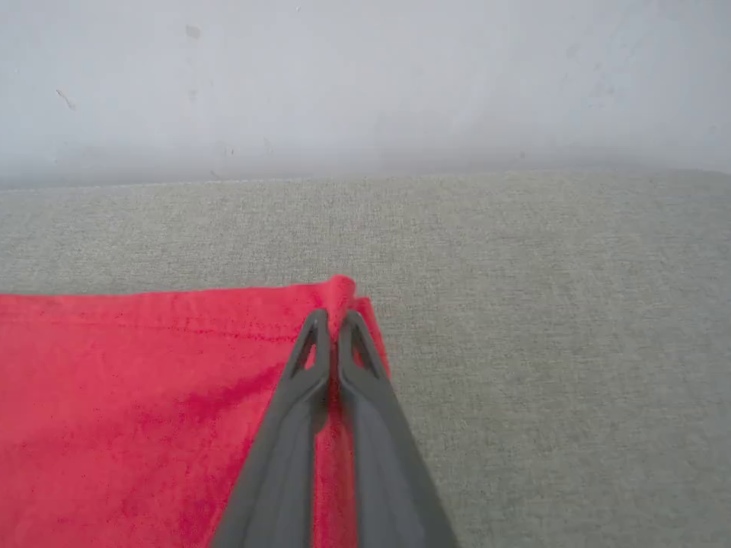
Depth of the pale wall at (338,83) from the viewer? Measure in centimetres. No need to be exact. Tell me briefly.
Seen from the camera, the pale wall at (338,83) lies at a depth of 28cm.
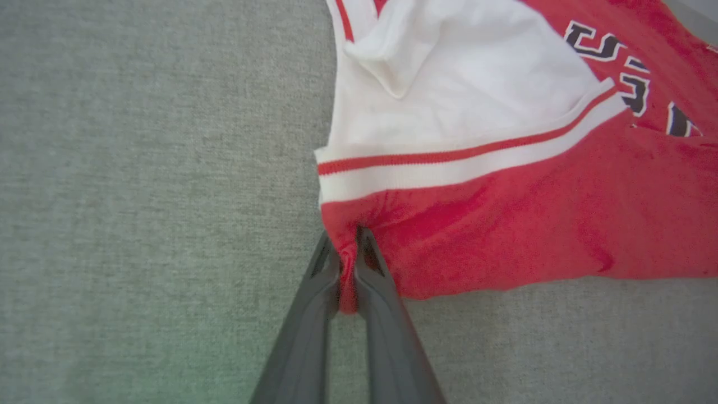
Depth of the white sleeve at (477,83) from the viewer? Measure in centimetres. No need to be exact. Tell me briefly.
Seen from the camera, the white sleeve at (477,83) lies at a depth of 12cm.
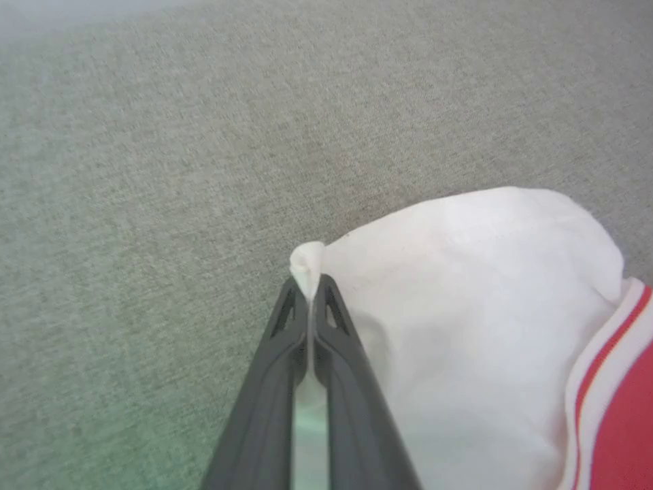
Depth of the white sleeve at (466,285) from the viewer? Measure in centimetres. No need to be exact. Tell me briefly.
Seen from the camera, the white sleeve at (466,285) lies at a depth of 12cm.
